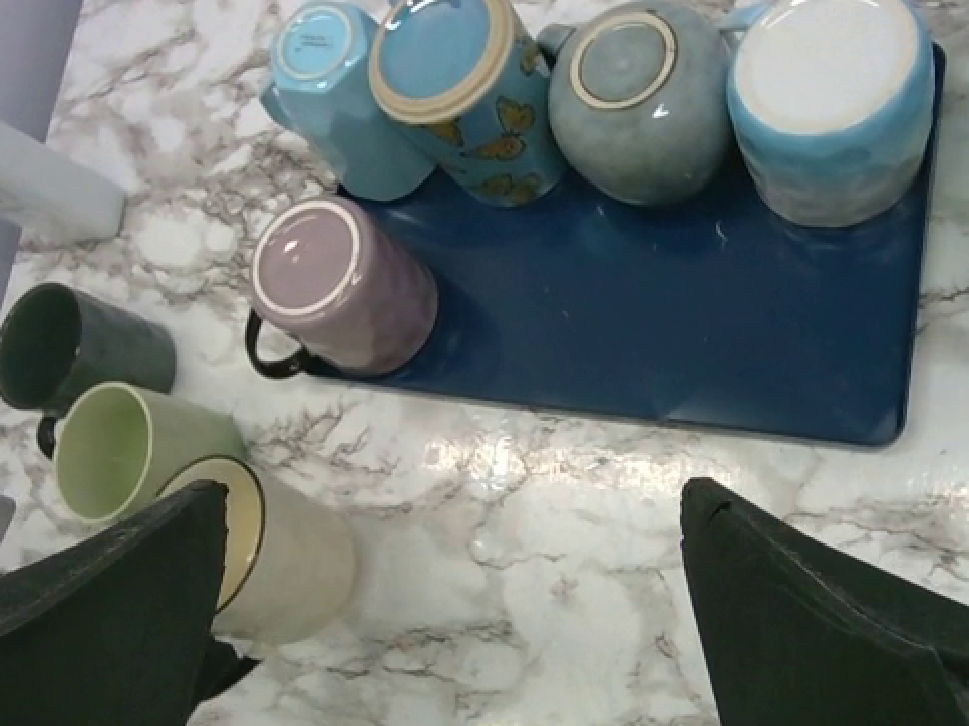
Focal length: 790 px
Would panning the wrist camera slightly right bring the green mug at 127,438 nearer the image centre? no
With x set to the light blue mug at 831,83's center column, would img[:, x:] contain the green mug at 127,438's center? no
Towing the light blue mug at 831,83 and the green mug at 127,438 away from the lens together, is the light blue mug at 831,83 the trailing one? yes
If the camera faces along -z, as in OpenGL, which would have the smaller z coordinate, the green mug at 127,438 or the light blue mug at 831,83? the green mug
